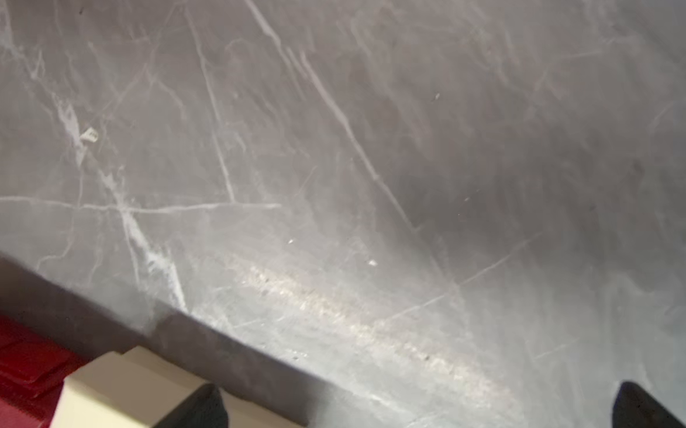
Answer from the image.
Estimate the real-world distance between the spot at [575, 387] and the spot at [613, 44]. (in cm) Just the number.
13.0
Estimate the real-world distance between the spot at [85, 246] and the spot at [37, 182]. (in cm) Just the number.
3.5
Estimate the real-world distance between the spot at [585, 155] and the spot at [583, 381]. (in cm) Just the number.
8.7
What's the distance from my viewpoint to the spot at [613, 44], in cm? Just the number.
13.1
What's the z-distance of the spot at [37, 182] from the camera, in cm? Just the number.
20.8
